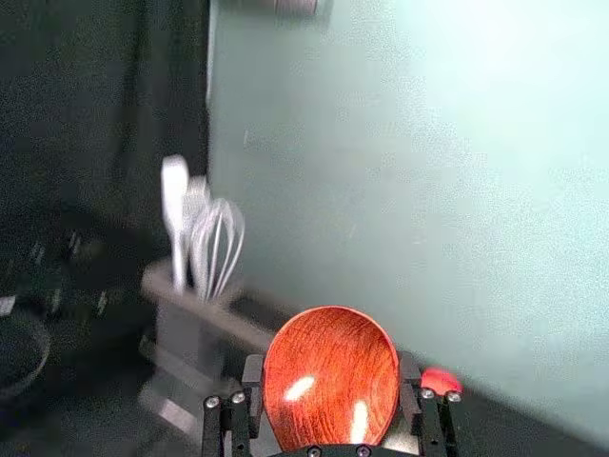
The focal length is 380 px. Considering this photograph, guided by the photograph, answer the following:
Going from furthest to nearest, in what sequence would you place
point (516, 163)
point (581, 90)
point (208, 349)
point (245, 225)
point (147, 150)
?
point (245, 225), point (147, 150), point (516, 163), point (581, 90), point (208, 349)

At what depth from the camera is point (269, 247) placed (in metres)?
0.99

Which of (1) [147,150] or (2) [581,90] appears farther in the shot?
(1) [147,150]

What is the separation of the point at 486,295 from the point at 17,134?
981 millimetres

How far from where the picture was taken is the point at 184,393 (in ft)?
1.38

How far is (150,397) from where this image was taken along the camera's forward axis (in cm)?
40.0

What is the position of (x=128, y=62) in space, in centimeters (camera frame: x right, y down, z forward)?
(-37.4, -35.7, 79.4)

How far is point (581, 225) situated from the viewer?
663 millimetres

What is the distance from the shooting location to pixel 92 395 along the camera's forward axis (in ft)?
1.33

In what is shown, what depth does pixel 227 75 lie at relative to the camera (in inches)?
35.32

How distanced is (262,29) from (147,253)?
54.2cm

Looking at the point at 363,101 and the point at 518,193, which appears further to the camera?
the point at 363,101

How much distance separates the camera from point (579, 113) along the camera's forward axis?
61.9cm

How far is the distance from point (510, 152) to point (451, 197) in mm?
132

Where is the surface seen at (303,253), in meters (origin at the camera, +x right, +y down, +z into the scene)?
(-0.003, 0.061, 0.945)

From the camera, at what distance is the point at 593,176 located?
0.64 metres

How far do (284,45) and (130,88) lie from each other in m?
0.35

